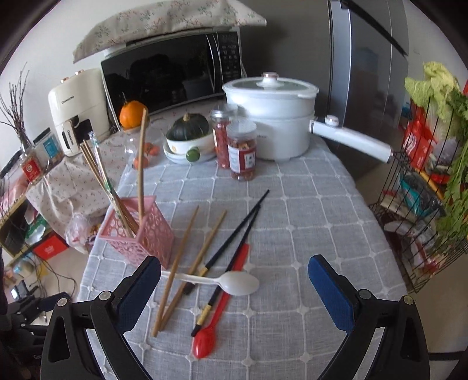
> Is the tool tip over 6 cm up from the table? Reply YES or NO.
YES.
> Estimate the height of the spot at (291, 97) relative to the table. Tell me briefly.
It's 16.6 cm up.
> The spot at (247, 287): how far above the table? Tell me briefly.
It's 1.6 cm up.
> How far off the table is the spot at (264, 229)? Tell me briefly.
It's 0.0 cm up.
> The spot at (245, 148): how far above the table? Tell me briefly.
Its height is 7.8 cm.
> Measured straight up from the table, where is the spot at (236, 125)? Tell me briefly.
Its height is 11.7 cm.
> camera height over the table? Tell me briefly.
It's 25.0 cm up.
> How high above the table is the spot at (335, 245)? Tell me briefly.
It's 0.0 cm up.
